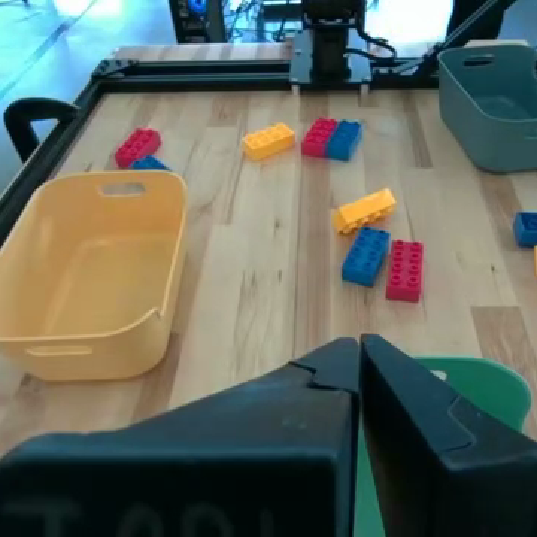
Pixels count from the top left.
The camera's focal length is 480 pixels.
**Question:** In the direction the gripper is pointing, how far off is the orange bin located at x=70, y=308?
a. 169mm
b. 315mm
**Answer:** b.

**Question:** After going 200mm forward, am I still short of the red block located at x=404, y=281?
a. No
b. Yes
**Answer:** b.

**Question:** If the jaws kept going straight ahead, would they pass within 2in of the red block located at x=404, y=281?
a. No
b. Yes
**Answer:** a.

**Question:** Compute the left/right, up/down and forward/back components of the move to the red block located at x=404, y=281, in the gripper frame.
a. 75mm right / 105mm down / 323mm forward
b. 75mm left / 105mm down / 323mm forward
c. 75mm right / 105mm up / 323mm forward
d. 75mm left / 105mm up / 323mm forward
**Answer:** a.

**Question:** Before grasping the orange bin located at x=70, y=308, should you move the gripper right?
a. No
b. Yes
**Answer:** a.

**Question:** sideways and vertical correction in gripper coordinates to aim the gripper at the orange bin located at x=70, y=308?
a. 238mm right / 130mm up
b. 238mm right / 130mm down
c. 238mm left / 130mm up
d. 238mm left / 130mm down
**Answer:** d.

